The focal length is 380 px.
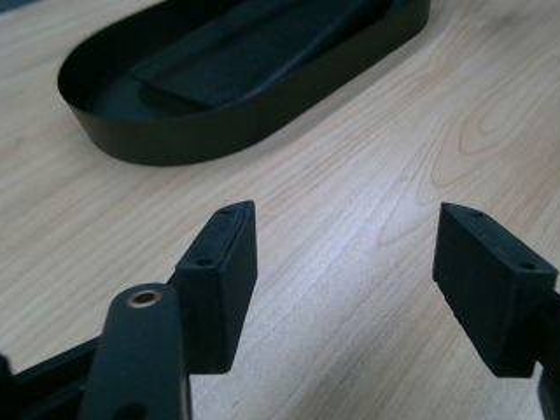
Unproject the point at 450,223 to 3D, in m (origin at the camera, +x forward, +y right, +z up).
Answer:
(0.090, 0.042, -0.003)

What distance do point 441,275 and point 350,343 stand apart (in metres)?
0.055

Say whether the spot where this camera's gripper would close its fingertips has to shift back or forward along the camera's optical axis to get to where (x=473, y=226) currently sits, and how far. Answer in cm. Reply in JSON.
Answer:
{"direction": "back", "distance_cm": 3.0}

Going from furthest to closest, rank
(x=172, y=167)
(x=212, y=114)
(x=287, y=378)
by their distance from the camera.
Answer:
(x=172, y=167), (x=212, y=114), (x=287, y=378)

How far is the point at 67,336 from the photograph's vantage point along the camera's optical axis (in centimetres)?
15.6

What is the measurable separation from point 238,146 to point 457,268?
0.151m

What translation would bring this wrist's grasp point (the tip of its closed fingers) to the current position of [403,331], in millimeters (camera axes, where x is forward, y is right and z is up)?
(25, 27, -38)

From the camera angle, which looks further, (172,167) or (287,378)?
(172,167)

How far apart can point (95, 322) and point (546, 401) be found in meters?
0.154

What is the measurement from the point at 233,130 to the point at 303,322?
11.0 cm

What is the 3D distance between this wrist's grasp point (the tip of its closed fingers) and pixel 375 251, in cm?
5.6

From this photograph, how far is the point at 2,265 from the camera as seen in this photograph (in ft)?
0.604

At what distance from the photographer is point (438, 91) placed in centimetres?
23.3

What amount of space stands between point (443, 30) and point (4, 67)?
35.1cm

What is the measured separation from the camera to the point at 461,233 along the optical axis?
0.279 ft

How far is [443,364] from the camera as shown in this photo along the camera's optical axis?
0.128m

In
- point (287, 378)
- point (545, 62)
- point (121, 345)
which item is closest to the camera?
point (121, 345)

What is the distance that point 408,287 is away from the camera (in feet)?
0.489

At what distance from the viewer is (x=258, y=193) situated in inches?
7.64

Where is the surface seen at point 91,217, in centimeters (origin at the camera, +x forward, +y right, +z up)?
(19.7, -9.3, -0.4)

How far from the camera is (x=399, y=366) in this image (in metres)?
0.130

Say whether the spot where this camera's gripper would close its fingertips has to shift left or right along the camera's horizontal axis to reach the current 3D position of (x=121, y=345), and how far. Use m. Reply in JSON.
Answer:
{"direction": "left", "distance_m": 0.042}

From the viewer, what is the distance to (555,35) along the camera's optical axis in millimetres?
260

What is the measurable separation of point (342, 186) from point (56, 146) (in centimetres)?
17.6

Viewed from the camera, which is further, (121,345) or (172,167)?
(172,167)

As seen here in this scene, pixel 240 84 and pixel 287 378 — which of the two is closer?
pixel 287 378

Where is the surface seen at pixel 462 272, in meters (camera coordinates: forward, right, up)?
(0.085, 0.043, -0.014)
